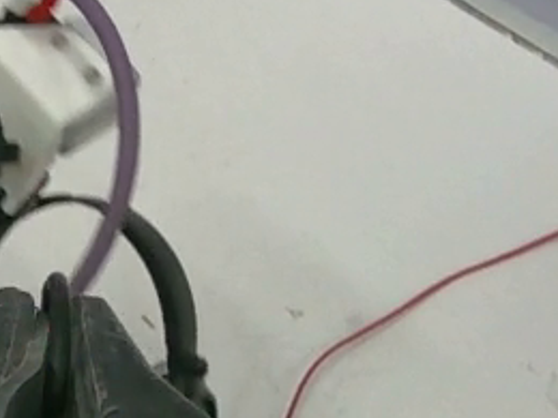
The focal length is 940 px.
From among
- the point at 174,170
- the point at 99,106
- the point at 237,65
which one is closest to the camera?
the point at 99,106

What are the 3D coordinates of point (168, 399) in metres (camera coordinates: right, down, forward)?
(-0.011, 0.020, 0.096)

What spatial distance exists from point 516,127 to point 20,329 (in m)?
0.619

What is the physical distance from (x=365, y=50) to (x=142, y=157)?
0.629ft

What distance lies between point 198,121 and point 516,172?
219 mm

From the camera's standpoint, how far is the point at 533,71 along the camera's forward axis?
72.9cm

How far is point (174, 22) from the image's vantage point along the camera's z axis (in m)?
0.740

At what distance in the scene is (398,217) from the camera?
65.3 centimetres

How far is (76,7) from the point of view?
1.104 feet

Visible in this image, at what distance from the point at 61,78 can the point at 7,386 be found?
247 mm

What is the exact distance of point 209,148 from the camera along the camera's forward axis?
675mm

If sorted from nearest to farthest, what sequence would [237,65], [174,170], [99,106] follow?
1. [99,106]
2. [174,170]
3. [237,65]

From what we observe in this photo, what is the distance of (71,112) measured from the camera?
325 millimetres

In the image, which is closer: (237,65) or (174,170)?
(174,170)

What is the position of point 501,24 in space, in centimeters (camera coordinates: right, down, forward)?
(16.2, -14.0, 75.8)

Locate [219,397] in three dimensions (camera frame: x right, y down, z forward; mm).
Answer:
(-37, 115, 574)

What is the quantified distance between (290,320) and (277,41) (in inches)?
9.35

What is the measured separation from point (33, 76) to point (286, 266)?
0.331m

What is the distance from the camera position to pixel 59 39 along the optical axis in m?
0.337

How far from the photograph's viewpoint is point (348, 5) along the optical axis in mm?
759

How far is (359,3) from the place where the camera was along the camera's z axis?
761mm

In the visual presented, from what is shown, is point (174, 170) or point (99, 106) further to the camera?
point (174, 170)
